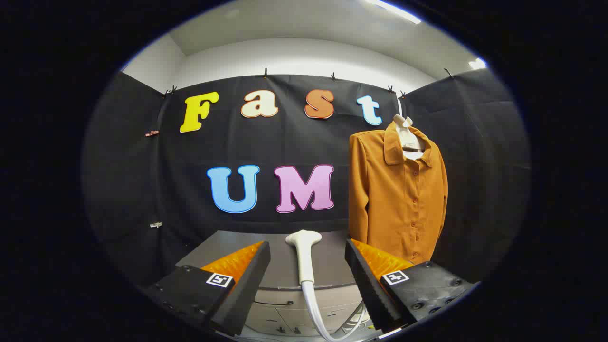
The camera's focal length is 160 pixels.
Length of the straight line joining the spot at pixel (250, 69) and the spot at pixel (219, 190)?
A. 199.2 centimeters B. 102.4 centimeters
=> B. 102.4 centimeters
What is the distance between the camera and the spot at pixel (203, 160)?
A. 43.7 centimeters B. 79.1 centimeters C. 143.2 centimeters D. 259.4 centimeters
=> B. 79.1 centimeters
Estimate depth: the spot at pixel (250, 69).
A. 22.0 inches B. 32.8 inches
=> B. 32.8 inches
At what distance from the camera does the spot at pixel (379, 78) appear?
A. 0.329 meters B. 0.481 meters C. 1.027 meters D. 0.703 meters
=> C. 1.027 meters
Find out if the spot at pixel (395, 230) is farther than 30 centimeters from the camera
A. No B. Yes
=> B. Yes
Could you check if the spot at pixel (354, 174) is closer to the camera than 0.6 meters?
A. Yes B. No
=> A. Yes
